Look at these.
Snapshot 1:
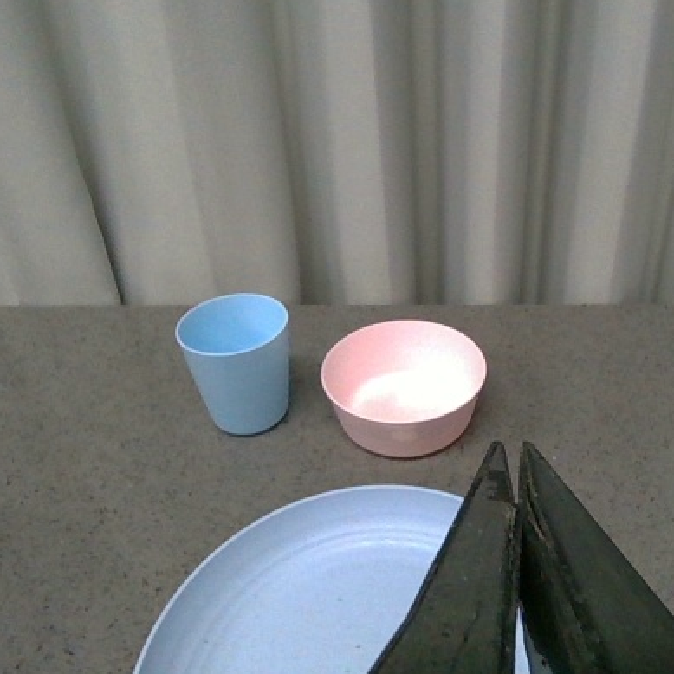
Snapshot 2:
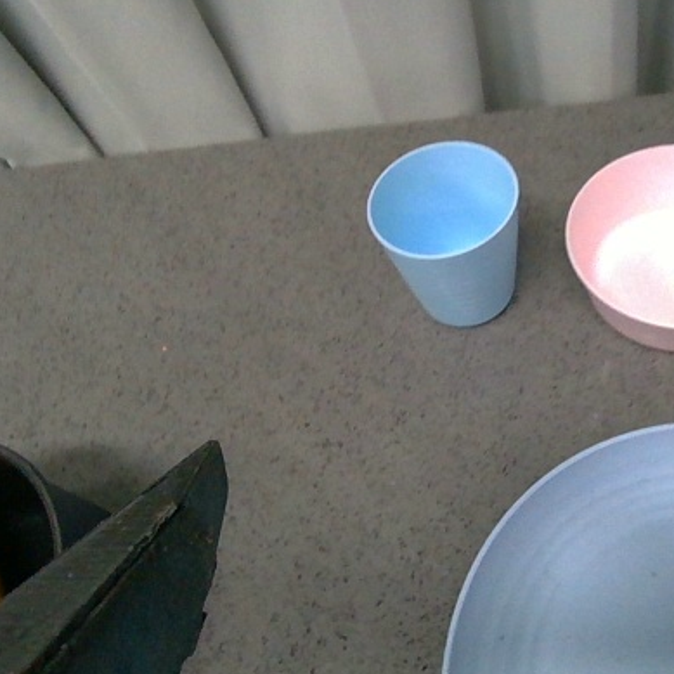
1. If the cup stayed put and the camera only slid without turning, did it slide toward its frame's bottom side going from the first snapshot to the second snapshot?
yes
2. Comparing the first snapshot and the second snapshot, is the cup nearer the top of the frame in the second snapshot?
yes
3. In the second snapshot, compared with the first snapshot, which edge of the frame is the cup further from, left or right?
left
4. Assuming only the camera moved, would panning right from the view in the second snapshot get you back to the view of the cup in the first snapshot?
yes
